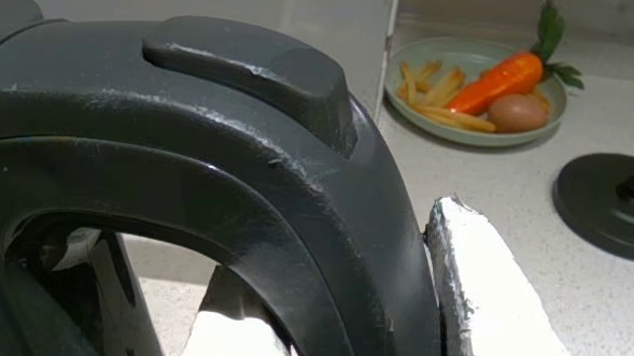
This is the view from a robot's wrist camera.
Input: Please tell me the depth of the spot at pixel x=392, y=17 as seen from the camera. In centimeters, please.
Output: 41.6 centimeters, roughly.
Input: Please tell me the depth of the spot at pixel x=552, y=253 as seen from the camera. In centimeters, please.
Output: 61.3 centimeters, roughly.
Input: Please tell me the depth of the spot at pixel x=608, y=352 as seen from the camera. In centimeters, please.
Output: 53.0 centimeters, roughly.
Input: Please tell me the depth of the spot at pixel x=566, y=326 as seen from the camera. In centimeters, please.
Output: 54.5 centimeters, roughly.
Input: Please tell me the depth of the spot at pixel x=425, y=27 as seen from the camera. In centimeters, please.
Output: 85.6 centimeters, roughly.
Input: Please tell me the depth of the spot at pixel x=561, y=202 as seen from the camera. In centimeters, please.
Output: 65.1 centimeters, roughly.
